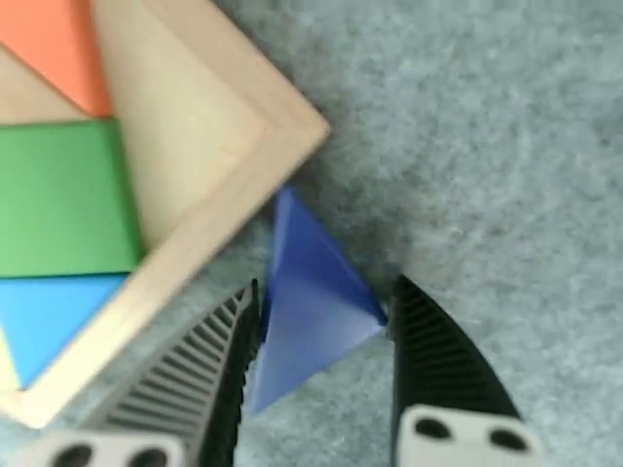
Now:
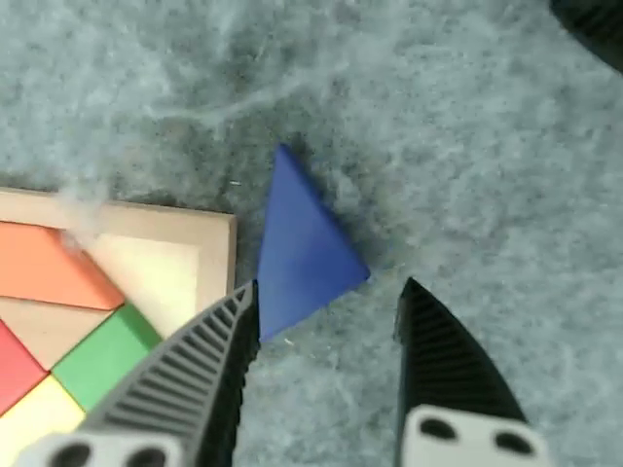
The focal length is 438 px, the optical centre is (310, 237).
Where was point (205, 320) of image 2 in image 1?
on the gripper
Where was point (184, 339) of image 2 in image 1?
on the gripper
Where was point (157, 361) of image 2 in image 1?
on the gripper
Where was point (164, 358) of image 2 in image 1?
on the gripper
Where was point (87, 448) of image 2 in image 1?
on the gripper
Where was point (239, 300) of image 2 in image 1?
on the gripper
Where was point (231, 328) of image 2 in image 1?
on the gripper
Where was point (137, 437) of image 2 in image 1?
on the gripper
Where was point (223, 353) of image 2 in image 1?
on the gripper
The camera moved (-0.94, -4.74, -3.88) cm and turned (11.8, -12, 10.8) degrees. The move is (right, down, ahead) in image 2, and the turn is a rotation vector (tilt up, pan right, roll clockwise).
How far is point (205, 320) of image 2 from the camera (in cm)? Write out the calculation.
In image 1: it moves with the camera, so can't triangulate
Depth by eye ≈ 10.7 cm
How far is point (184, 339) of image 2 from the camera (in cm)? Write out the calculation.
In image 1: it moves with the camera, so can't triangulate
Depth by eye ≈ 10.0 cm
